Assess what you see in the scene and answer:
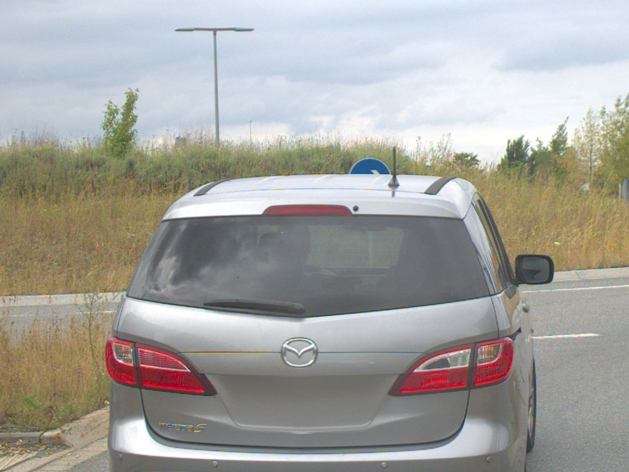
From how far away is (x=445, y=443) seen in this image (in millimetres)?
7128

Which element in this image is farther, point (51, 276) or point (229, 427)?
point (51, 276)

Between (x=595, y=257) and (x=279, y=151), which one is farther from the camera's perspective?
(x=279, y=151)

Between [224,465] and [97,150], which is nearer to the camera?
[224,465]

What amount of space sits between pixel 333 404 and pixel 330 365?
257 mm

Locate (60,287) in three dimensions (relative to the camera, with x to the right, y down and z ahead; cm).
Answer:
(-318, 65, 2367)

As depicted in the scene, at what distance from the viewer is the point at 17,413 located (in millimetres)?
11550

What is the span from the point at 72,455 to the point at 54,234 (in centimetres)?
1615

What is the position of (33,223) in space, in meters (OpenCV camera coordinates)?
(-4.15, -0.19, 27.94)

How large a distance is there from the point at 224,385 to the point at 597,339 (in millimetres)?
10300

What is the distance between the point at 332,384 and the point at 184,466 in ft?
2.18

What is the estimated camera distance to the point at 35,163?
1206 inches

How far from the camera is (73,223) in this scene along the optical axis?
27.5m

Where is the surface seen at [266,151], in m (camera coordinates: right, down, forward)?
(-0.79, -1.40, 31.31)

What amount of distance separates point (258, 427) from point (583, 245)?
1894cm

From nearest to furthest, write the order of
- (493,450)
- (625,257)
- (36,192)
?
(493,450) < (625,257) < (36,192)

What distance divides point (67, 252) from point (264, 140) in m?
10.5

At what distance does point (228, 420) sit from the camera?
718 cm

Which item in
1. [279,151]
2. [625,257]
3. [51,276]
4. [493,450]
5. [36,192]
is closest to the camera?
[493,450]

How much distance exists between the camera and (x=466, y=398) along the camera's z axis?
7132 millimetres

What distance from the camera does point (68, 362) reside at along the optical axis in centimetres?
1327

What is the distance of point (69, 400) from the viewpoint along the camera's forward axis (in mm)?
12164

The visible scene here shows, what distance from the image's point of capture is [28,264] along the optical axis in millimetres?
25636
